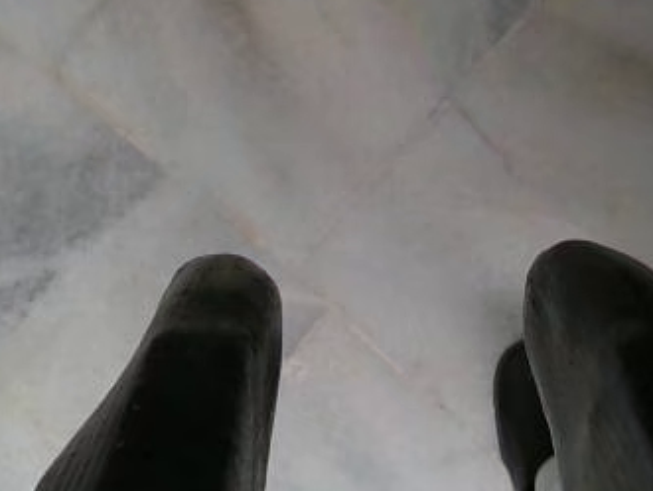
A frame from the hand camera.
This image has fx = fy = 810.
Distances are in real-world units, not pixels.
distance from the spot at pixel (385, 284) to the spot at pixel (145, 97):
0.260 metres
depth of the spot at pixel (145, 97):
0.688 metres
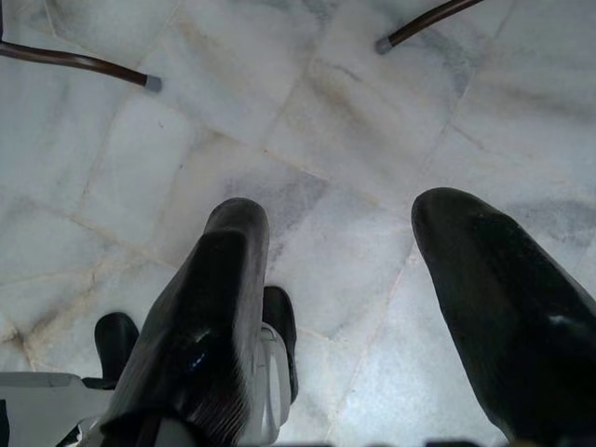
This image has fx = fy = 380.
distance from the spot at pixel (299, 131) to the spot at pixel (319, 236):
0.193 metres
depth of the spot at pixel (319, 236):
0.656 metres
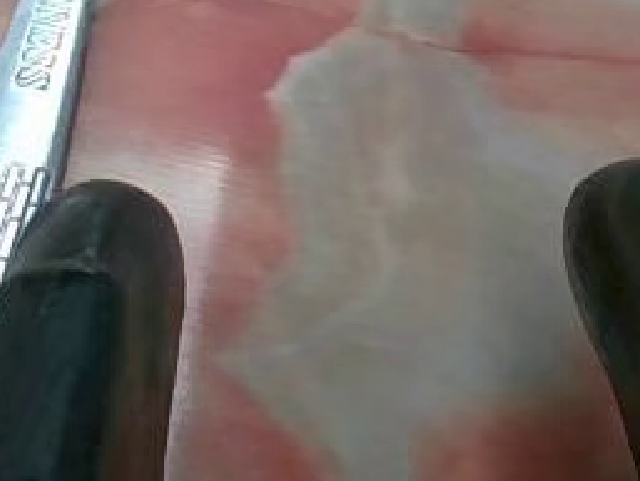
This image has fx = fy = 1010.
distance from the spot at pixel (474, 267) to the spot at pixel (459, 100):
0.032 metres
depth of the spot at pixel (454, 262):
0.127 metres
